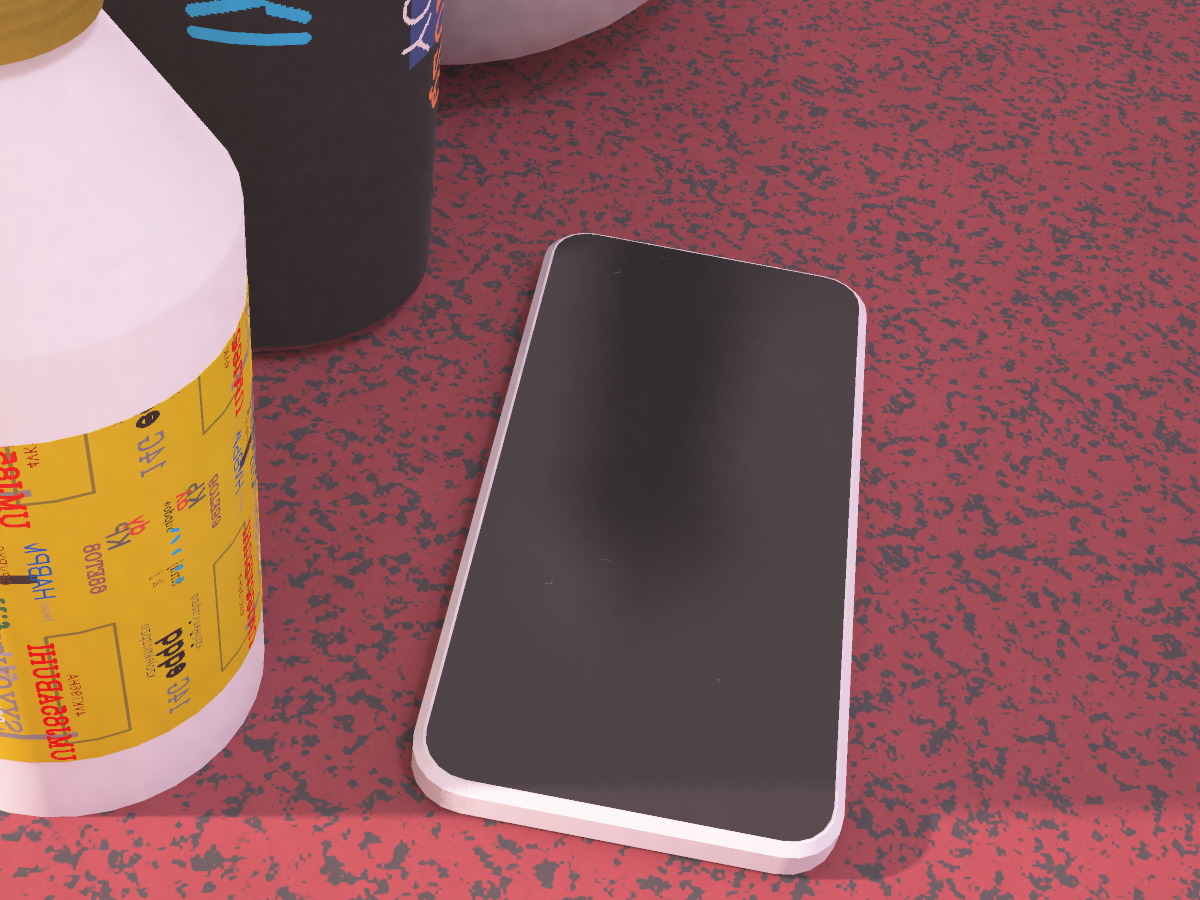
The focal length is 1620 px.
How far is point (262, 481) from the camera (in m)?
0.300
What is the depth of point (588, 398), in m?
0.313
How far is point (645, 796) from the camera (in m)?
0.253
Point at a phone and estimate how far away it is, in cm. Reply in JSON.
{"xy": [661, 564], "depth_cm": 28.6}
